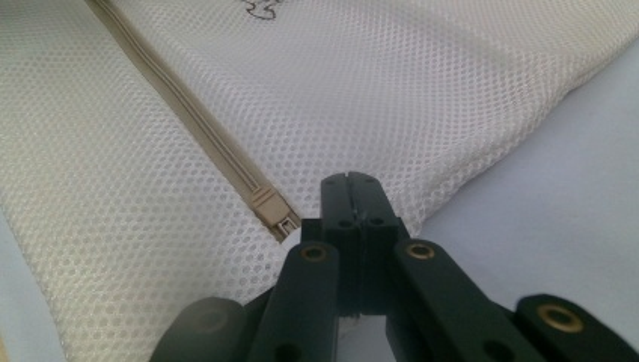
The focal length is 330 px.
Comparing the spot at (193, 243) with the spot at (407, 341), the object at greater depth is the spot at (193, 243).
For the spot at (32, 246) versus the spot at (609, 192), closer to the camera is the spot at (32, 246).
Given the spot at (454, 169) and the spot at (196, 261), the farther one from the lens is the spot at (454, 169).
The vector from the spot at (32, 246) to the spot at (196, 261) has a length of 59 millimetres.
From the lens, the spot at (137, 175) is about 132 millimetres away.
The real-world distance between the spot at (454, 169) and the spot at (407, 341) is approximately 87 millimetres.
